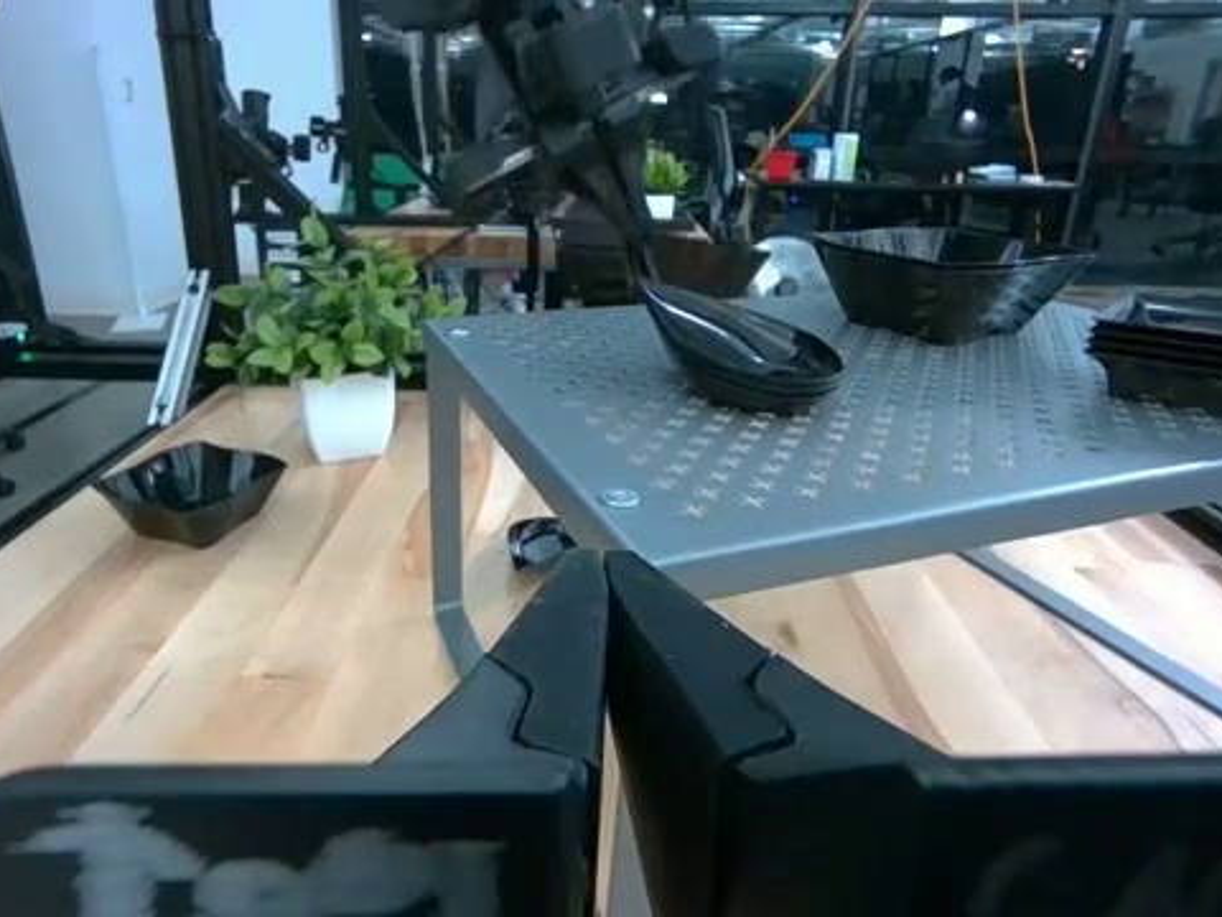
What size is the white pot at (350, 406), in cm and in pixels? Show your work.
Physical size ≈ 6.2 cm
Edges: (304, 422), (392, 413)
Size in pixels = √((392 - 304)² + (422 - 413)²) = 88 px
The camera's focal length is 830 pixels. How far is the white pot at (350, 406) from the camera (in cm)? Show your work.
Distance = focal length × physical size / size in pixels = 830 × 6.2 / 88 = 58.5 cm
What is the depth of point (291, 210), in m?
0.744
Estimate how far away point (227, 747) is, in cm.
33.6
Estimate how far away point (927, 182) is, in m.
3.893
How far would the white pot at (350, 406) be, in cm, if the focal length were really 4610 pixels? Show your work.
Distance = focal length × physical size / size in pixels = 4610 × 6.2 / 88 = 324.8 cm
